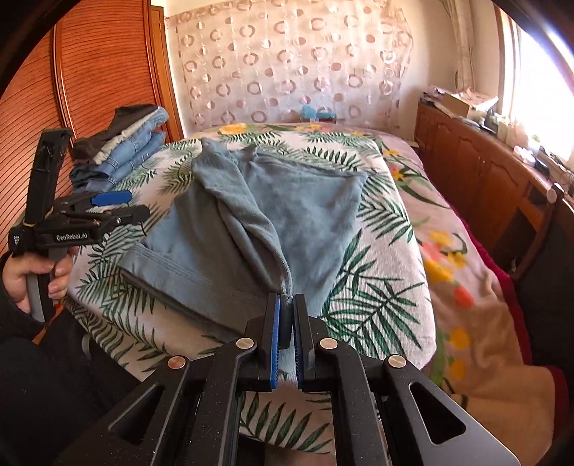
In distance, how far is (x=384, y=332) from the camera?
0.443 ft

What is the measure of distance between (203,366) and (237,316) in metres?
0.073

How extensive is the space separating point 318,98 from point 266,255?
6.699ft

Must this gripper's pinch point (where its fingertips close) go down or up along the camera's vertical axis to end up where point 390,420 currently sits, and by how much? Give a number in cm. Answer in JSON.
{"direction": "down", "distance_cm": 1.8}

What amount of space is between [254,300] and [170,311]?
2.83 inches

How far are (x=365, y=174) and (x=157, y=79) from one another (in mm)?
1440

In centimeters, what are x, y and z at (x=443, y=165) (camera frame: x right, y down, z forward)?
(118.8, -61.8, 128.2)

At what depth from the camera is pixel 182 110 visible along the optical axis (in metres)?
1.844

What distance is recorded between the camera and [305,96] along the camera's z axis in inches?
66.19

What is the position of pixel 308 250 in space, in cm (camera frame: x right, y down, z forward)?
(2.0, 0.2, 18.0)

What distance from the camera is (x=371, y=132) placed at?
1.196 meters

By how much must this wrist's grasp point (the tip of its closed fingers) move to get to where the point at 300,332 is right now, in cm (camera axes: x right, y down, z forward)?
(0.6, -0.2, -4.1)

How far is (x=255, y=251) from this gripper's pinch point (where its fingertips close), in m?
0.055

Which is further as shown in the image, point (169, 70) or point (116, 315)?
point (169, 70)

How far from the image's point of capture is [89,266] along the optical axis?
188 millimetres

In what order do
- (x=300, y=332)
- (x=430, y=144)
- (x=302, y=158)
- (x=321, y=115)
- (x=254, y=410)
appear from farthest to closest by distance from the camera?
(x=321, y=115)
(x=430, y=144)
(x=302, y=158)
(x=254, y=410)
(x=300, y=332)

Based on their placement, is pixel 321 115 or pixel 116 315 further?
pixel 321 115

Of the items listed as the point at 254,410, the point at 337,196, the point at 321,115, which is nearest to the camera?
the point at 254,410

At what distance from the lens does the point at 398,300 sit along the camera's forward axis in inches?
5.89

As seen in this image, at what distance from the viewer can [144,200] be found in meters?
0.275

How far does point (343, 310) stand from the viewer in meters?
0.152

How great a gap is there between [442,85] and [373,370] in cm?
243.1

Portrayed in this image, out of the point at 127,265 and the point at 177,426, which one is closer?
the point at 177,426

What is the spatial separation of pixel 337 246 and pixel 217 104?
2244 millimetres

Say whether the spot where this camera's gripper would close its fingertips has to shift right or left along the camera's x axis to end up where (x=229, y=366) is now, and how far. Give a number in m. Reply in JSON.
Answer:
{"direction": "left", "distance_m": 0.019}

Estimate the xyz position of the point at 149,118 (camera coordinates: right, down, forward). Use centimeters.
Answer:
(-29.1, -28.4, 36.8)

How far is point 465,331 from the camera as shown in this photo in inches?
13.17
